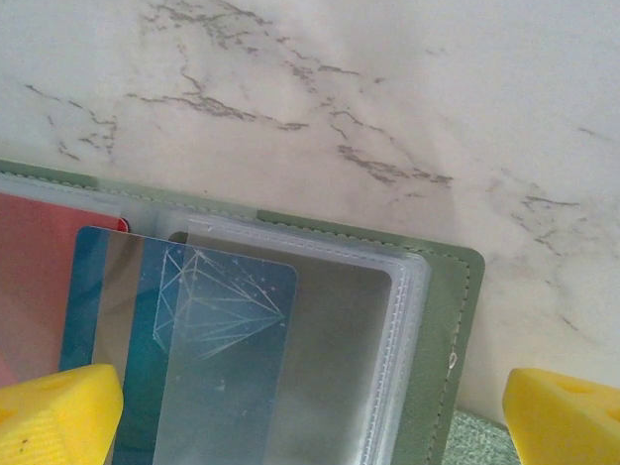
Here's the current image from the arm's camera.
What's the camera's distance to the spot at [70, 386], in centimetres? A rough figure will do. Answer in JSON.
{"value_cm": 8}
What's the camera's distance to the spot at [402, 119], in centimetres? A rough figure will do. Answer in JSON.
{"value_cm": 10}
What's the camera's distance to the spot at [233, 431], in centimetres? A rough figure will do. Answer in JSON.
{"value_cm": 10}
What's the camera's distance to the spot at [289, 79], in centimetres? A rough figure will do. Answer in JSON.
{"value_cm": 10}
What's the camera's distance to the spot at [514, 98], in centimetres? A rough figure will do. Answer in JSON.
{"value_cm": 10}
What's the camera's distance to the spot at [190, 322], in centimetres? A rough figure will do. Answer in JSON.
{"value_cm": 9}
